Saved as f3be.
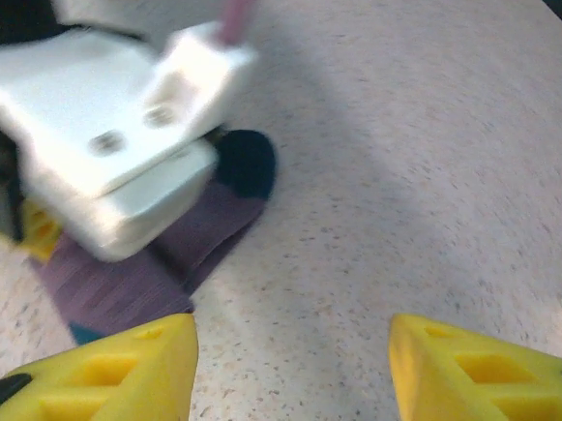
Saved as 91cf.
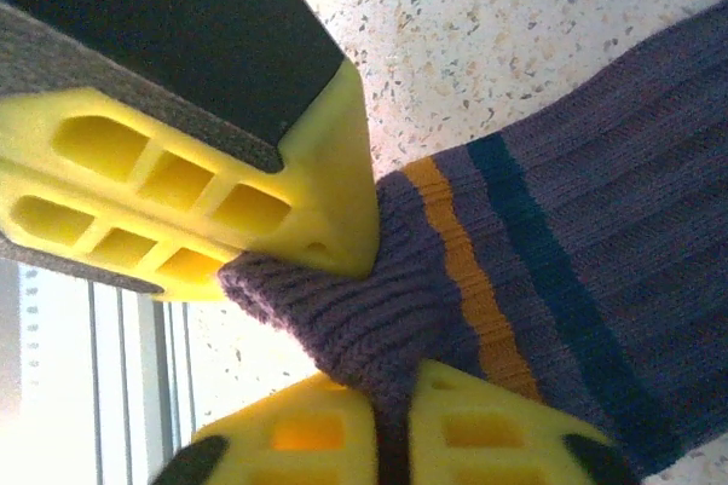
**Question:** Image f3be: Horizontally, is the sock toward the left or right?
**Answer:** Left

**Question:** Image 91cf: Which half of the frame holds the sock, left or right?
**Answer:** Right

